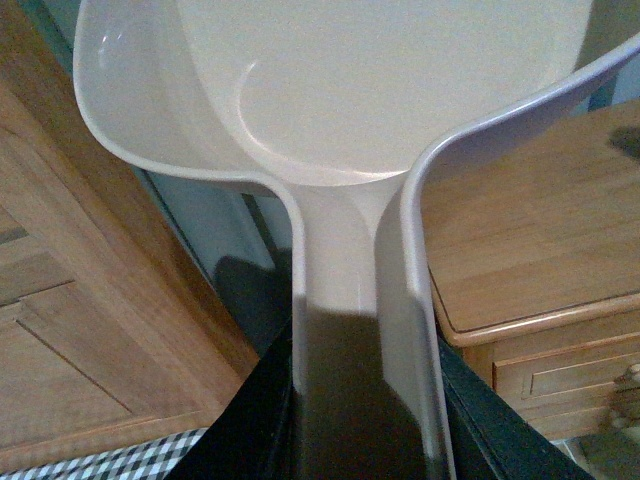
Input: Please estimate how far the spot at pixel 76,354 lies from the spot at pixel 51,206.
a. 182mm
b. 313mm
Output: a
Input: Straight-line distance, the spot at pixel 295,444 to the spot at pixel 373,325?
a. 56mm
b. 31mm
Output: b
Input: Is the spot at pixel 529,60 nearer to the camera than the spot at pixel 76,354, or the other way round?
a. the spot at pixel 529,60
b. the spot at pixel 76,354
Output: a
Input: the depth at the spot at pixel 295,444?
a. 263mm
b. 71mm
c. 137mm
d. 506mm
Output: b
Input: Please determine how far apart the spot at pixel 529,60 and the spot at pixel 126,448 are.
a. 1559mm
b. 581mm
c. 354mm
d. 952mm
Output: b
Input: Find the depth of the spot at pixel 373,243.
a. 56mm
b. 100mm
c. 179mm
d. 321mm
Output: b
